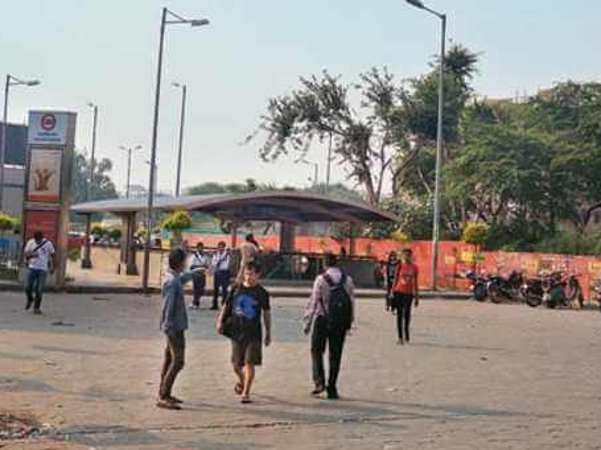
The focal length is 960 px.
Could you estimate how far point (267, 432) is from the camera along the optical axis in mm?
8489

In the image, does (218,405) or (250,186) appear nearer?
(218,405)

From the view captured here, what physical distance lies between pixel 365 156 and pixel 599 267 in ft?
88.2

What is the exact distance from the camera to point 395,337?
57.7 ft

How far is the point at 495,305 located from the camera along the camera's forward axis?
30.1 m

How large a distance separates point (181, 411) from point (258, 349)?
1088 mm

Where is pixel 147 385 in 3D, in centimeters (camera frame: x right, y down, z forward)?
(-169, 178, 1064)

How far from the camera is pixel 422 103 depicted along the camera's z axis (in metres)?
54.6

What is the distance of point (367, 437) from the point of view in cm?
843

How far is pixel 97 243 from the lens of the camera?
6146cm

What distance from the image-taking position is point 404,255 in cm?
1570

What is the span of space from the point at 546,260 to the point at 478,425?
2600cm

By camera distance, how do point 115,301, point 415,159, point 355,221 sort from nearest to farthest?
point 115,301 → point 355,221 → point 415,159

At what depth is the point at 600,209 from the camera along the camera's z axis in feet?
157

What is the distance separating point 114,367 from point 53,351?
1601 millimetres

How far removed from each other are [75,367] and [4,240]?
26712 mm

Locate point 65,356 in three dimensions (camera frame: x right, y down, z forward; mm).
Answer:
(-3092, 1738, 12695)

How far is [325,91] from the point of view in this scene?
190 feet

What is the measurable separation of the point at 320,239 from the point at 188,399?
1692 inches

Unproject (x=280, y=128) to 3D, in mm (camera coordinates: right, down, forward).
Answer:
(-1216, -5940, 58968)

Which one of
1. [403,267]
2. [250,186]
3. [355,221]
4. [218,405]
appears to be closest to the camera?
[218,405]

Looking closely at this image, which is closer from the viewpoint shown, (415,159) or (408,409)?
(408,409)
